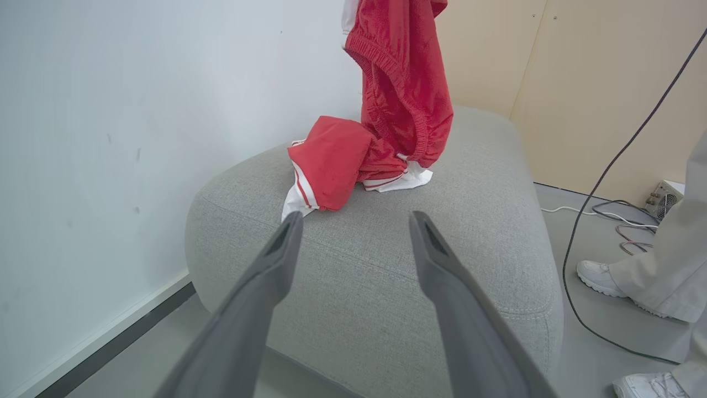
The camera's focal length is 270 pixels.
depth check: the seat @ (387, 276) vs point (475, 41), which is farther point (475, 41)
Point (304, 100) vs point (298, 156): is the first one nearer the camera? no
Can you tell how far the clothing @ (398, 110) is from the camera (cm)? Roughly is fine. 34 centimeters
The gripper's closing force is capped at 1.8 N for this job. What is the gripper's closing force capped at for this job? The closing force is capped at 1.8 N.
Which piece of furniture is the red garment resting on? The grey upholstered seat
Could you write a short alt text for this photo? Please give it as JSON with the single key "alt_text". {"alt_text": "View between two gripper fingers of a red and white garment on a grey upholstered seat, with a person's white shoes at the right."}
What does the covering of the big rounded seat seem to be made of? Grey woven fabric
